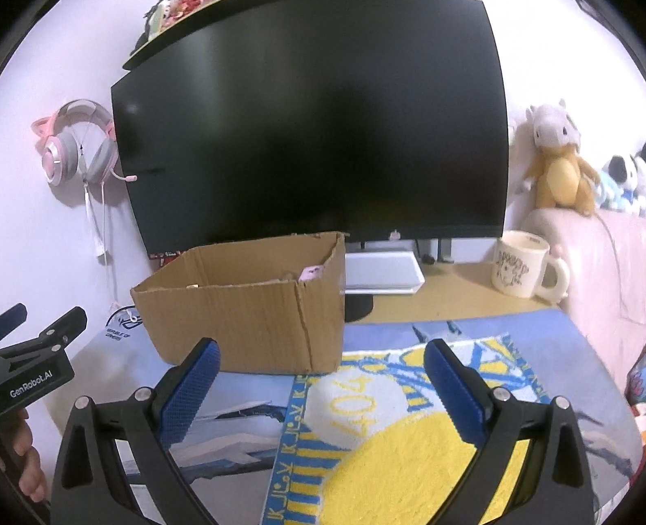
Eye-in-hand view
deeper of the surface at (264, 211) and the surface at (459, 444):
the surface at (264, 211)
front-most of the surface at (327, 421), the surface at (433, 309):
the surface at (327, 421)
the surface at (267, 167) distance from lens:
30.4 cm
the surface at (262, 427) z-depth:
18.2 cm
